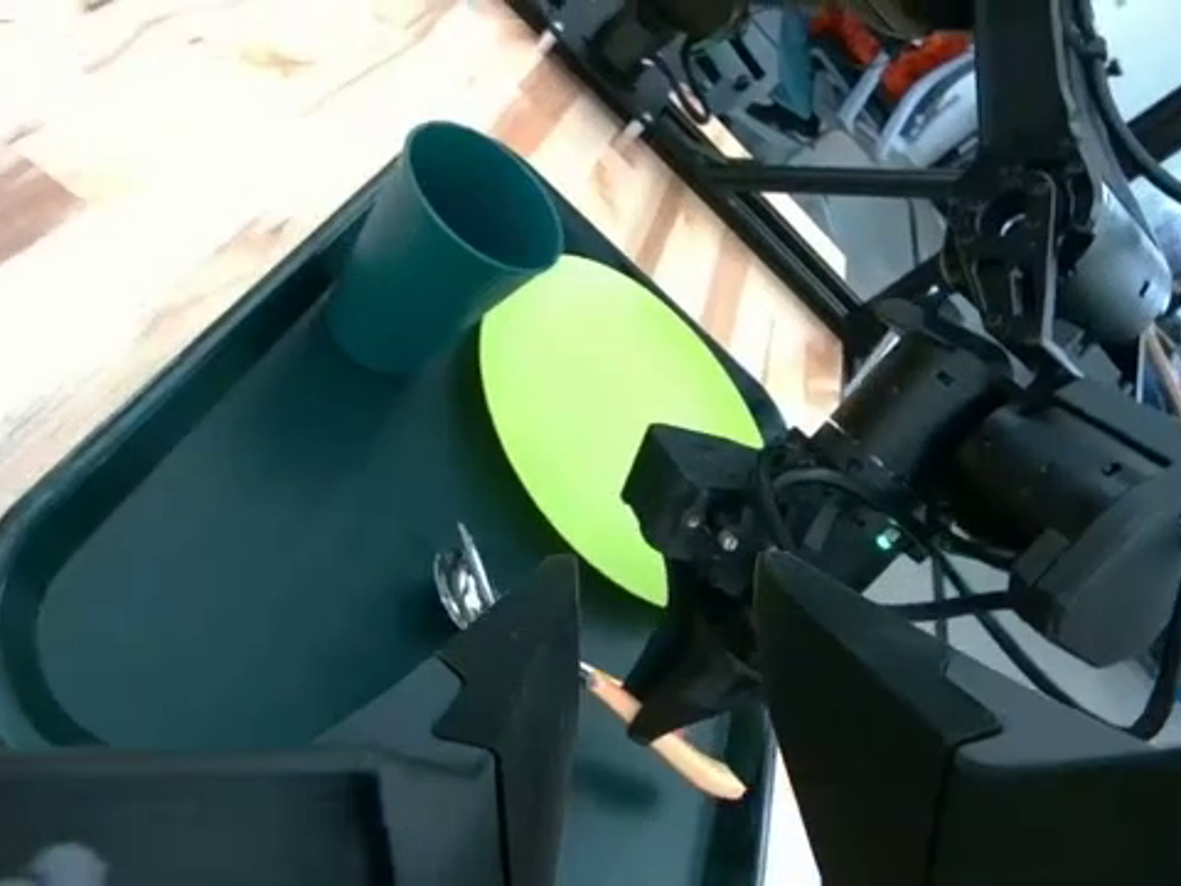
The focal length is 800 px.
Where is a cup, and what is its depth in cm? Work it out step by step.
Position in the image: (407, 308)
Edges: (393, 372), (505, 147)
Apparent size = √((505 − 393)² + (372 − 147)²) = 251 px
Actual size ≈ 11.8 cm
Depth = focal length × actual size ÷ apparent size = 800 × 11.8 ÷ 251 = 37.6 cm
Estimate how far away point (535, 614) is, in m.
0.08
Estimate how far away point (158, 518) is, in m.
0.30
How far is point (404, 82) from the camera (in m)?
0.54
